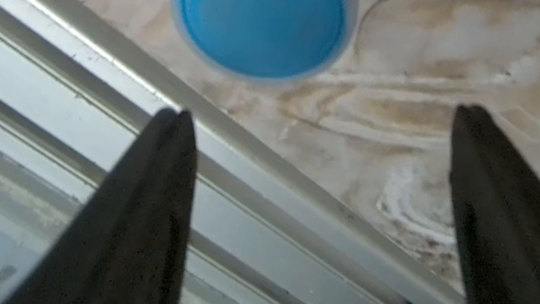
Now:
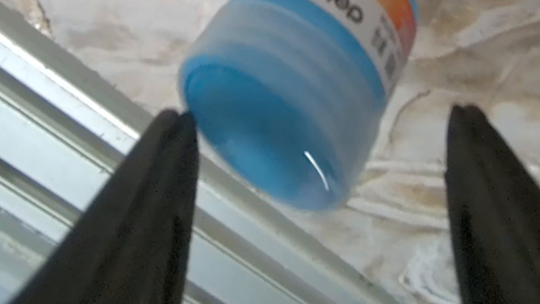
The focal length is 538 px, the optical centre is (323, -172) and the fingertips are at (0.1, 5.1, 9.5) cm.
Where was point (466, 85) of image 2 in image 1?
out of view
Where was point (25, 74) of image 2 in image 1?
out of view
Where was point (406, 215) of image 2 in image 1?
[378, 134]
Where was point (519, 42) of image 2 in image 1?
out of view
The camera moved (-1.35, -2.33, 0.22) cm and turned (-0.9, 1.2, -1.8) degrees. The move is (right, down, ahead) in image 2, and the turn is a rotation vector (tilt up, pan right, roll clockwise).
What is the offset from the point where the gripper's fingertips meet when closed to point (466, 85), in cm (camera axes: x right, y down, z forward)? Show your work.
Same point in image 1: out of view, so can't triangulate
Estimated depth ≈ 13.1 cm
Right of the camera ≈ 3.5 cm
Down from the camera ≈ 5.8 cm
Offset = (right, down, depth) − fingertips = (3.5, 5.8, 13.1) − (0.1, 5.1, 9.5) = (3.4, 0.7, 3.6) cm
Between the fingers? no
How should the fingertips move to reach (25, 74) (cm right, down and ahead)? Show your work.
Same point in image 1: out of view, so can't triangulate
Estimated depth ≈ 13.6 cm
Right of the camera ≈ -7.5 cm
Down from the camera ≈ 5.8 cm
Offset = (right, down, depth) − fingertips = (-7.5, 5.8, 13.6) − (0.1, 5.1, 9.5) = (-7.6, 0.7, 4.1) cm
Between the fingers? no
